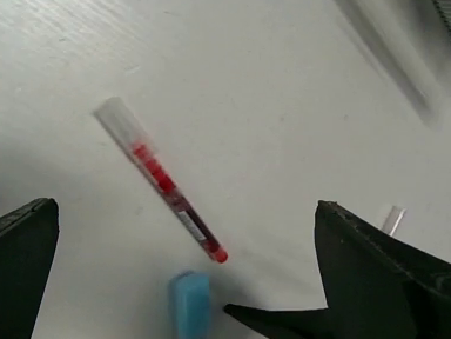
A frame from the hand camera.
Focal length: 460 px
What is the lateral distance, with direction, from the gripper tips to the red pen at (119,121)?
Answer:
Roughly 4.0 cm left for the red pen at (119,121).
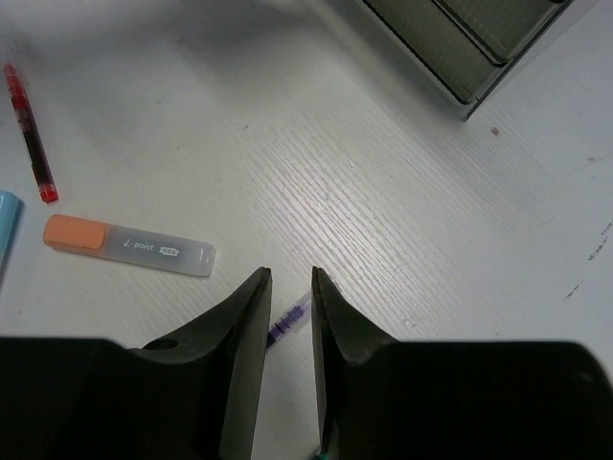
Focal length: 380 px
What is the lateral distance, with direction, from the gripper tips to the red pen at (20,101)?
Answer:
Roughly 21.1 cm left for the red pen at (20,101).
